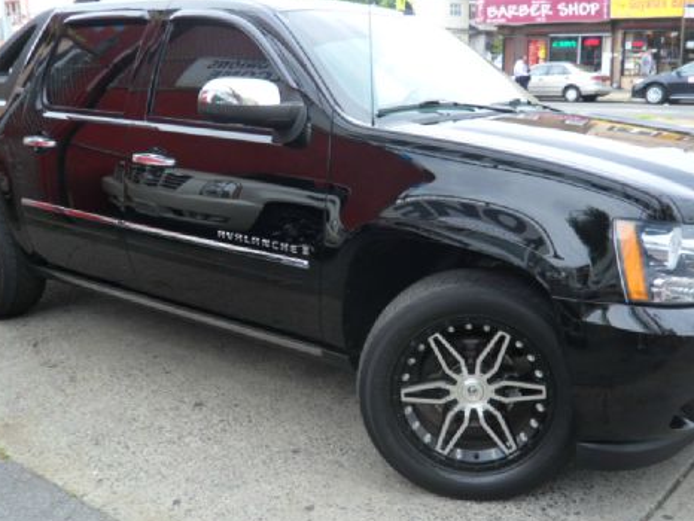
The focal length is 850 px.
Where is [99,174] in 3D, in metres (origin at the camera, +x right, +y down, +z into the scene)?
(-1.18, -0.41, 4.05)

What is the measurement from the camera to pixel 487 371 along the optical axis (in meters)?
2.94

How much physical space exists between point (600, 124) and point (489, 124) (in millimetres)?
641

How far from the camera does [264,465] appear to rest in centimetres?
332

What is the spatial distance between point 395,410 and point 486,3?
3311 centimetres

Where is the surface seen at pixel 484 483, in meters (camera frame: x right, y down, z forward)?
(0.48, 0.78, 2.97)

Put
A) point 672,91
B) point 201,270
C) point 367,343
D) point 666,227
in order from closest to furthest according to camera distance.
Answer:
point 666,227 < point 367,343 < point 201,270 < point 672,91

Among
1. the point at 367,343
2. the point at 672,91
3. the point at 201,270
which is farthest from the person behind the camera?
the point at 672,91

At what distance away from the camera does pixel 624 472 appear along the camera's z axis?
3243mm

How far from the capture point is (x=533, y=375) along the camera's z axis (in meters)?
2.85

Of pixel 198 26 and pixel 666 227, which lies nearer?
pixel 666 227

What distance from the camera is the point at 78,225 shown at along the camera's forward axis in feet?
13.9

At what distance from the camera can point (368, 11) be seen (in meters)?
4.00

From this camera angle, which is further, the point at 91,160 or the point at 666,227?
the point at 91,160

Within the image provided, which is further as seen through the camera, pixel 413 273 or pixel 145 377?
pixel 145 377

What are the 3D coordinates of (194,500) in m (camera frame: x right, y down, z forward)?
(-0.54, 0.85, 3.05)

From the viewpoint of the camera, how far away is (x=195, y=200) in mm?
3613

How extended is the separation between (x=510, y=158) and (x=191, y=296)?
170 cm

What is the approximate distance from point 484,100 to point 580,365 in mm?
1595

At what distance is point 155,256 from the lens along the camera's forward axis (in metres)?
3.88

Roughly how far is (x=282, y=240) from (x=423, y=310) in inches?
28.3

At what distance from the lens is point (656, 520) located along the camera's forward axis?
9.54 ft

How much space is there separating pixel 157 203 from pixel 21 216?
3.96ft
